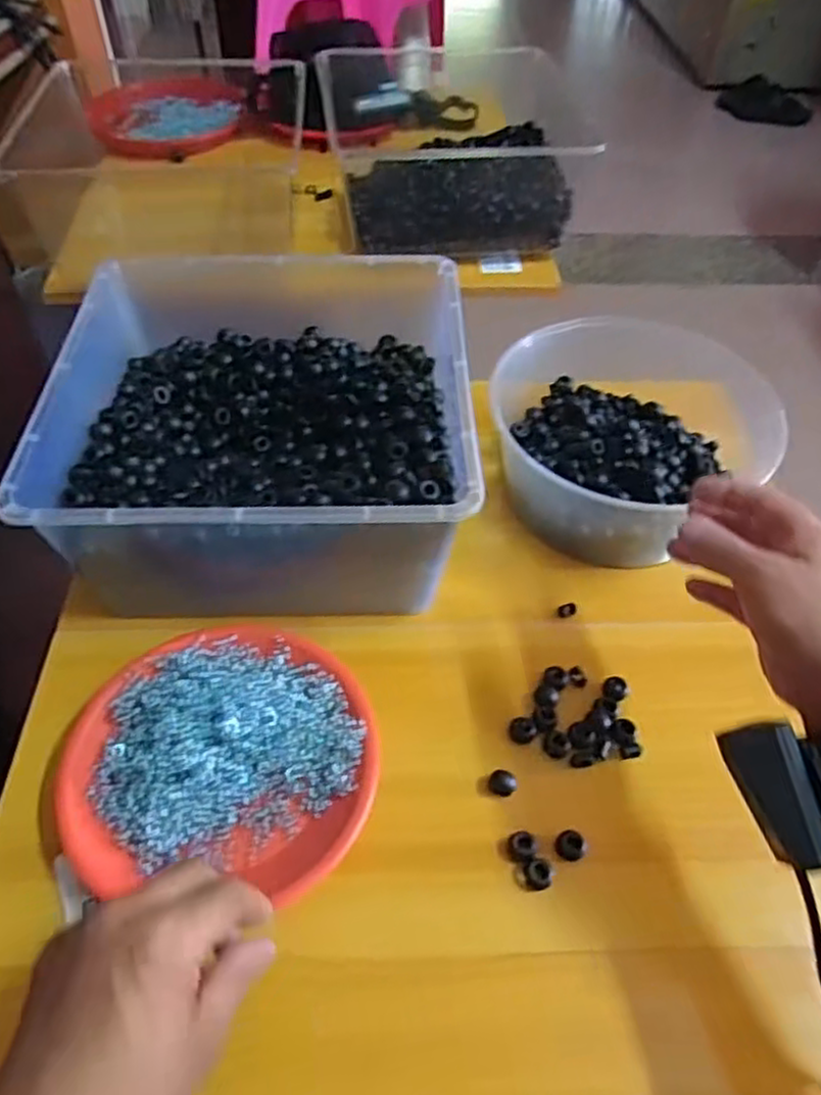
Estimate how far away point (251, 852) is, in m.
0.47
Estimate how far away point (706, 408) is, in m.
0.58
